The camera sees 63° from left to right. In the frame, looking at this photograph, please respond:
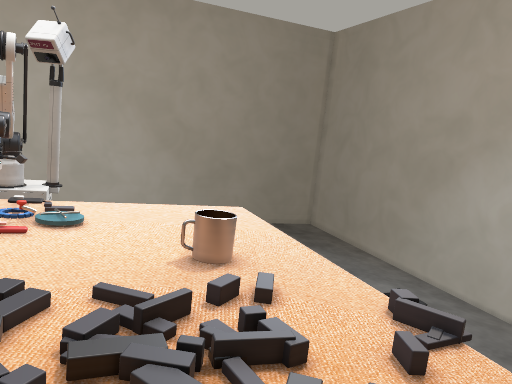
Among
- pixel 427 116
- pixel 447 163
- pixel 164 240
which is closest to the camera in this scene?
pixel 164 240

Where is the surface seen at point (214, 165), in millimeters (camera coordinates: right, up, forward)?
(-478, 305, 4772)

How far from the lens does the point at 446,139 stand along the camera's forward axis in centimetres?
340.6

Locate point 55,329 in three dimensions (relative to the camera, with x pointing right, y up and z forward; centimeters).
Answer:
(-34.7, -23.8, 71.6)

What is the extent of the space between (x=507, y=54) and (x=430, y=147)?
90.5 cm

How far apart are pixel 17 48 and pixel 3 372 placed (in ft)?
5.050

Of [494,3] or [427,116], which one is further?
[427,116]

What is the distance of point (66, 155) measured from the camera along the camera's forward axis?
417.9 centimetres

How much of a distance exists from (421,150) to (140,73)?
113.02 inches

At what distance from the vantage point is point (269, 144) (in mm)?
4980

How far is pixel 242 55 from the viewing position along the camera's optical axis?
15.314 ft

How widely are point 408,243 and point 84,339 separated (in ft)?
11.564

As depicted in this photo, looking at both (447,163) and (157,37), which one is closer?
(447,163)

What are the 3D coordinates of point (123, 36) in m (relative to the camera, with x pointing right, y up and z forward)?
(-1.337, 1.570, 4.182)

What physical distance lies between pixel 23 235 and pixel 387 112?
142.11 inches

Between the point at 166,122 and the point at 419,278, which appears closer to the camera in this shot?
the point at 419,278

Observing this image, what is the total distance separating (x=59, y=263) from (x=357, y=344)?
729mm

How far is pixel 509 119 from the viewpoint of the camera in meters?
2.904

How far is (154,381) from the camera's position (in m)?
0.550

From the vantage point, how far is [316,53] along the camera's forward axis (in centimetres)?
499.9

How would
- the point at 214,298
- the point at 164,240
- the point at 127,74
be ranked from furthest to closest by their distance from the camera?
the point at 127,74 > the point at 164,240 > the point at 214,298

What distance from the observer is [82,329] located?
65.3 cm

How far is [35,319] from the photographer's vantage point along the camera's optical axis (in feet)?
2.437
